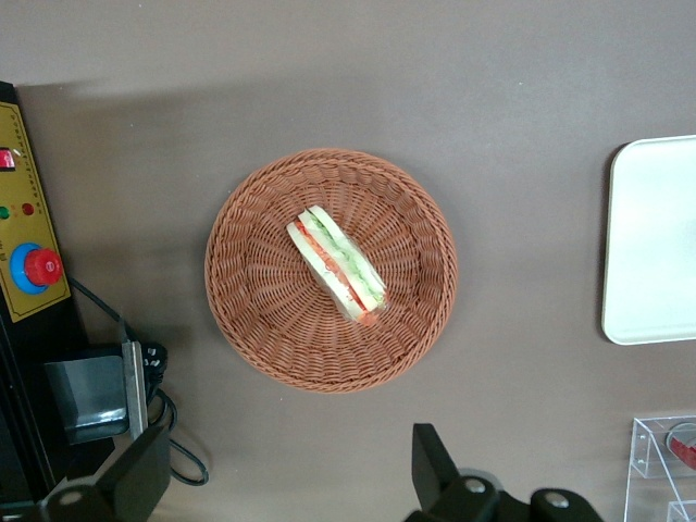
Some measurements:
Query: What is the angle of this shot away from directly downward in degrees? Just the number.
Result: 12
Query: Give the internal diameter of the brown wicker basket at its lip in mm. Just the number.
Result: 271
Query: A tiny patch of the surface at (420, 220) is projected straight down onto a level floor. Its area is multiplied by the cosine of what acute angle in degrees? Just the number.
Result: 64
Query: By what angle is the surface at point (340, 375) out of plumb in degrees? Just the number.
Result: 36
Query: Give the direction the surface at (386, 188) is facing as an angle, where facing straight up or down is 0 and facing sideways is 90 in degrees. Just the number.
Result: 64
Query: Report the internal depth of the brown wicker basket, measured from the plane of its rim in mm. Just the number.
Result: 42
